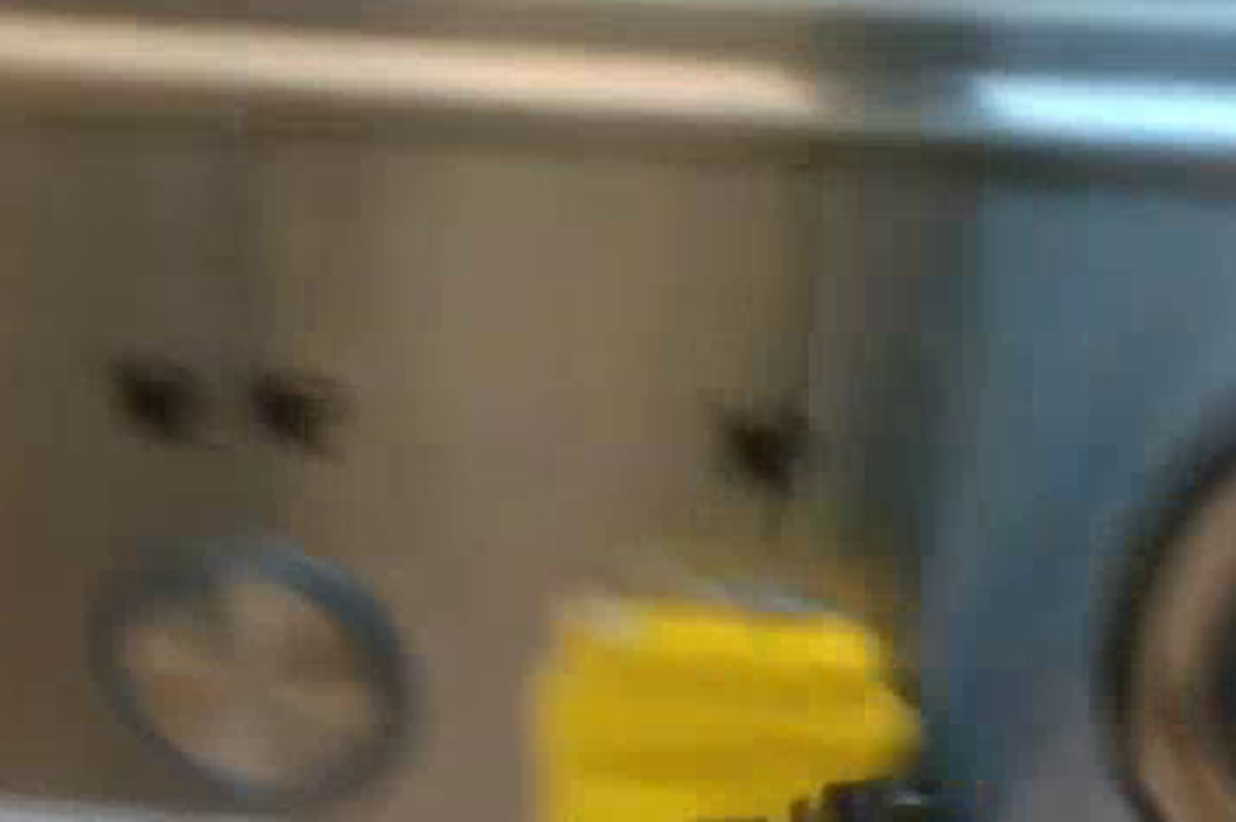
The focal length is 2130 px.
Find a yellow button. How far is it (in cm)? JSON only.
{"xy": [702, 718], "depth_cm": 12.0}
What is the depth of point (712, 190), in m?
0.108
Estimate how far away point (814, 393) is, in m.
0.113
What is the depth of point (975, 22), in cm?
10.2
